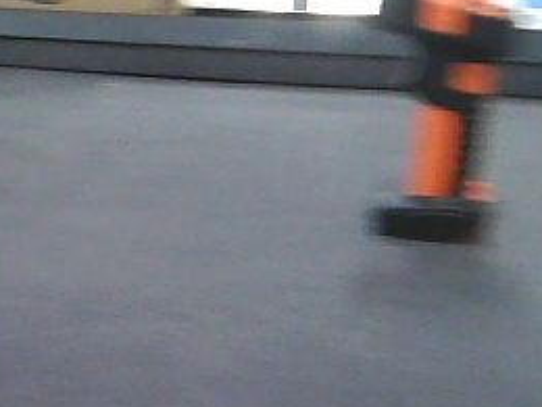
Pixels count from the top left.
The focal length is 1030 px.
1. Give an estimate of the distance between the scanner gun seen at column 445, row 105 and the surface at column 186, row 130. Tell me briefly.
The distance is about 0.366 meters.
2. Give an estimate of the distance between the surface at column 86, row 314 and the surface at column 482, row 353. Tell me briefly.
The distance is about 0.213 meters.
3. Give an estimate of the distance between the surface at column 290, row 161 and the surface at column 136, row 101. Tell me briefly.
The distance is about 0.296 meters.
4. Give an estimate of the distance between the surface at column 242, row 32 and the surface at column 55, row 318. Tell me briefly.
The distance is about 0.877 meters.
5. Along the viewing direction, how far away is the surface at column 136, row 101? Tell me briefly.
Its depth is about 1.161 meters.
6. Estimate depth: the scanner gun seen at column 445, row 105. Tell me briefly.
Estimated at 0.709 meters.
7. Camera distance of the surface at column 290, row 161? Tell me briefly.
Looks like 0.932 meters.
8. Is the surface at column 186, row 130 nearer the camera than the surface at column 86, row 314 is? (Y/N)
N.
